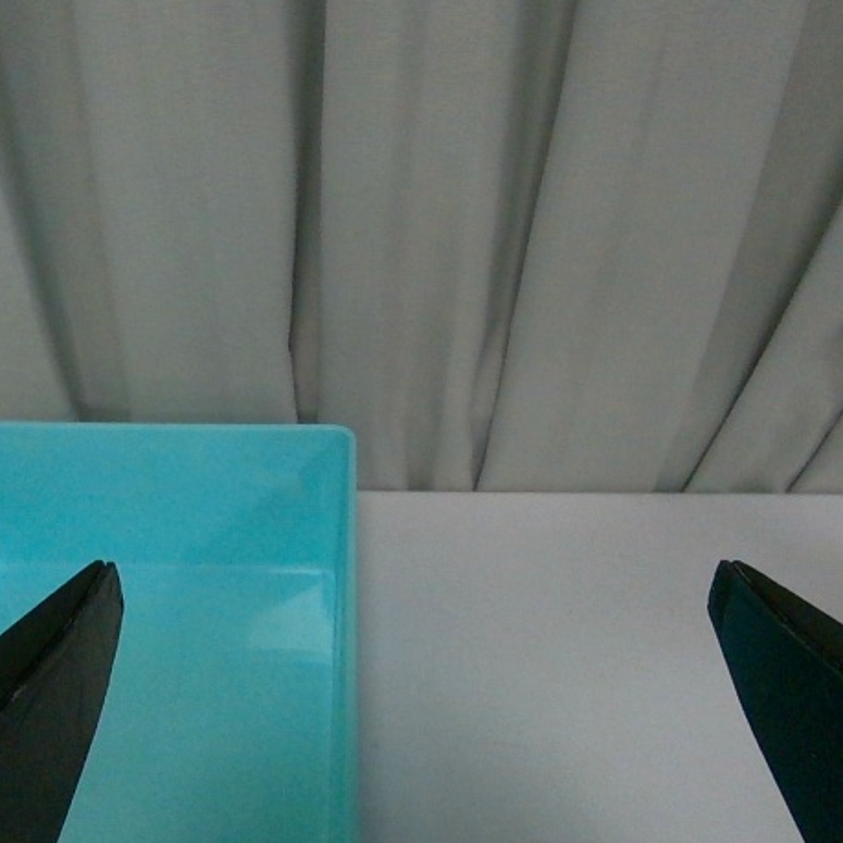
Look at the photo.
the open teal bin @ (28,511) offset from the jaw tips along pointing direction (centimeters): 27.5
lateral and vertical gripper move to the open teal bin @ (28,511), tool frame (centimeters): 19.6 left / 20.3 down
